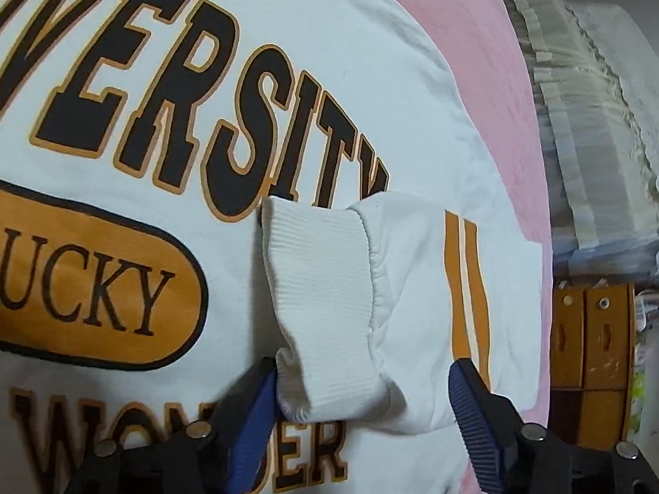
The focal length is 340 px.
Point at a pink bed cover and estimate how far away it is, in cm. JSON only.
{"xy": [467, 14], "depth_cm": 34.8}
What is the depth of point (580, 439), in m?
0.851
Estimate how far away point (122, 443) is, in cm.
7.0
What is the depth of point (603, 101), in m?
0.890
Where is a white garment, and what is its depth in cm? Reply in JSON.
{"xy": [128, 306], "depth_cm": 7.6}
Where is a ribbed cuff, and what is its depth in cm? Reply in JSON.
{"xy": [317, 267], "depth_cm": 12.6}
